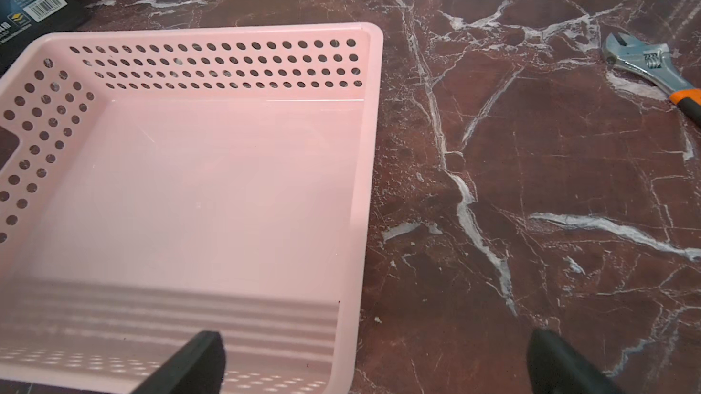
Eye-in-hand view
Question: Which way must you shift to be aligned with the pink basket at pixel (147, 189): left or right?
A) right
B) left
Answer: B

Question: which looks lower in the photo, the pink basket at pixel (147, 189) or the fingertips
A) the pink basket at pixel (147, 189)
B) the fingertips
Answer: B

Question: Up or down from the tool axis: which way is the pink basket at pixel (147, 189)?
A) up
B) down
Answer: B

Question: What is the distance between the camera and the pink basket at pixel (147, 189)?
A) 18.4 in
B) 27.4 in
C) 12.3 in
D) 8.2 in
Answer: C

